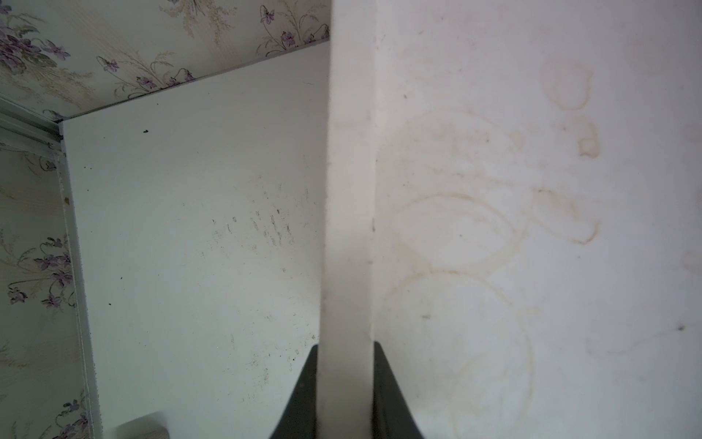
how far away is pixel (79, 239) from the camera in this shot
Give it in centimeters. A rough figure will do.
36 centimeters

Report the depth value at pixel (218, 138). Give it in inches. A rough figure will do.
15 inches

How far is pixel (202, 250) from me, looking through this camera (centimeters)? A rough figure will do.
35 centimeters

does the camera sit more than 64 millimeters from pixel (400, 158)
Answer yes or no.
Yes

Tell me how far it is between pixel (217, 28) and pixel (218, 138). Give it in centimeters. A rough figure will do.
14 centimeters

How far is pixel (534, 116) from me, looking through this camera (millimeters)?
118 millimeters

